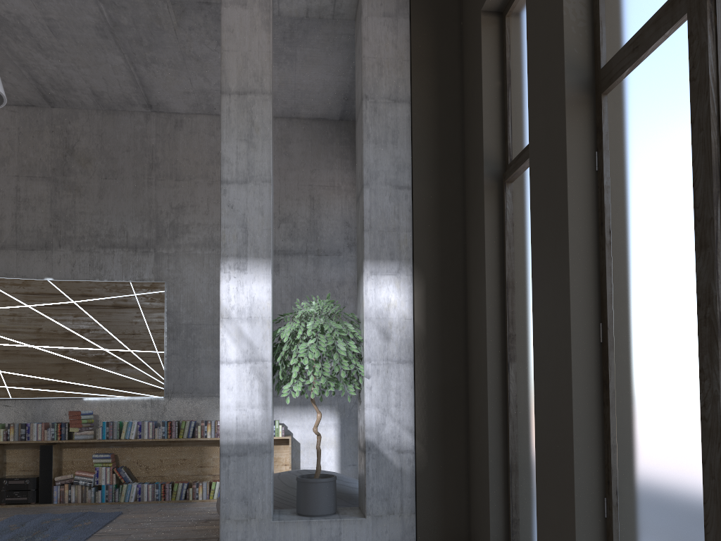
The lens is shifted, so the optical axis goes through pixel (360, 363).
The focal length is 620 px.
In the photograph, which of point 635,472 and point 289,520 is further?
point 289,520

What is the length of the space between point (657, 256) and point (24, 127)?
322 inches

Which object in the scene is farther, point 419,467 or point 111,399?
point 111,399

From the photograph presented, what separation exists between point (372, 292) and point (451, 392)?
104 cm

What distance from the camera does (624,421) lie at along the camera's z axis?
10.1 feet

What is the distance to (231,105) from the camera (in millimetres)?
4962

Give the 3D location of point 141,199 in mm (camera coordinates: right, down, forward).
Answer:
(-2904, -2178, 8175)

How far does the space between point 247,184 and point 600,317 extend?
3000 millimetres

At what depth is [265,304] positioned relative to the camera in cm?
492

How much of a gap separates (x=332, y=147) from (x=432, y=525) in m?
5.63

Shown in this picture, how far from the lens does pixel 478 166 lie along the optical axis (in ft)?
15.7

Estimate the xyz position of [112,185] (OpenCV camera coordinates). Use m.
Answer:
(-3.27, -2.34, 8.14)

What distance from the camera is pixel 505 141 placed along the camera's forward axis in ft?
15.3

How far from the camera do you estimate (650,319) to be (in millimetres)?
2867

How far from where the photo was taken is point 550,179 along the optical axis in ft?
11.4

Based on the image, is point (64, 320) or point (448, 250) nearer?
point (448, 250)

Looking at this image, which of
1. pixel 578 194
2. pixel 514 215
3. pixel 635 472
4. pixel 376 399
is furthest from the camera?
pixel 376 399

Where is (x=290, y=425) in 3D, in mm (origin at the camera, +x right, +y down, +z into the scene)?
(-938, 824, 8265)

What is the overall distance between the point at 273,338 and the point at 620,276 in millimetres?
2770

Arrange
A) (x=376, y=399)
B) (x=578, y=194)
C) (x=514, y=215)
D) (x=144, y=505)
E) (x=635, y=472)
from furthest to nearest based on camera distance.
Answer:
(x=144, y=505) > (x=376, y=399) > (x=514, y=215) > (x=578, y=194) > (x=635, y=472)

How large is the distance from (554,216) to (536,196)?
0.98 feet

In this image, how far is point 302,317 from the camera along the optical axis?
518cm

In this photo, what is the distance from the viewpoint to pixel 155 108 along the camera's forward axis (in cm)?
815
